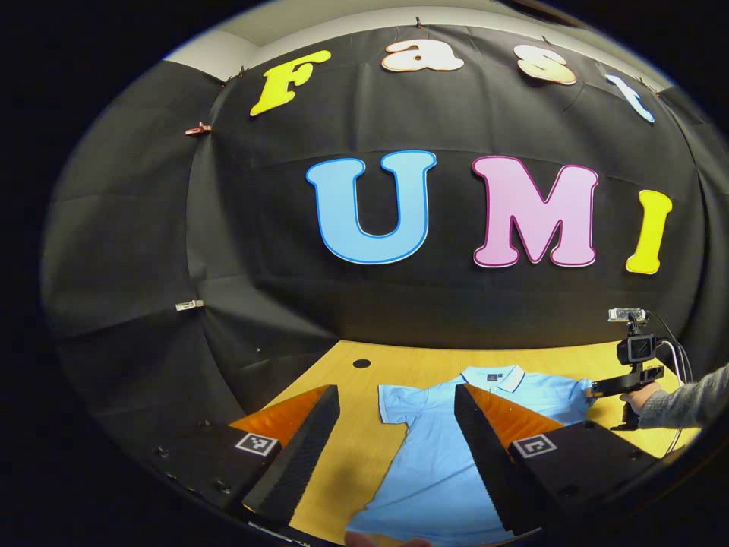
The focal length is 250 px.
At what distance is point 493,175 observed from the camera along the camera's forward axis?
0.48 m

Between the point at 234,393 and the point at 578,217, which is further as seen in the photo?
the point at 234,393

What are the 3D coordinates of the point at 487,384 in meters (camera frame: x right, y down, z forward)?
(0.299, 0.319, 0.491)

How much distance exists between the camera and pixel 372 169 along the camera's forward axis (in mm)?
568

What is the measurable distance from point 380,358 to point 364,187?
552 mm

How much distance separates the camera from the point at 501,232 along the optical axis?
506mm

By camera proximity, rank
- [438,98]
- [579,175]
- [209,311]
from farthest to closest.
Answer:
[209,311], [438,98], [579,175]

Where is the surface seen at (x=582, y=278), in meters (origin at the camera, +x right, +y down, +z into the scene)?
(0.571, 0.011, 0.450)

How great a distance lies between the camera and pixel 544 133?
40.3 centimetres

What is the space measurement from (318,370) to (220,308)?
1.287 feet

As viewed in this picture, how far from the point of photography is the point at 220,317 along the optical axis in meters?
0.69

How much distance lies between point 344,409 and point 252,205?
0.70 m

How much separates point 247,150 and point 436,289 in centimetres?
78.0

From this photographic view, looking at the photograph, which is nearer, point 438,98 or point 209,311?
point 438,98

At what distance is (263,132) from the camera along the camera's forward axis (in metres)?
0.62

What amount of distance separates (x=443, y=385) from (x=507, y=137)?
743 mm

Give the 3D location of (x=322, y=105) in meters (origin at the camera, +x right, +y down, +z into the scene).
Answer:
(-0.152, -0.571, 0.564)

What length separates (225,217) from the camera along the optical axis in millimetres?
702

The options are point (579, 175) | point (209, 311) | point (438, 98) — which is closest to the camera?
point (579, 175)

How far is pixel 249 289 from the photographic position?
2.491ft

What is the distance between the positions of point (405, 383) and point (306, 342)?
1.292ft

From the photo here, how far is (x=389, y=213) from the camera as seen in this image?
580 millimetres

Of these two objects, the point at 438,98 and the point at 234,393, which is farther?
the point at 234,393
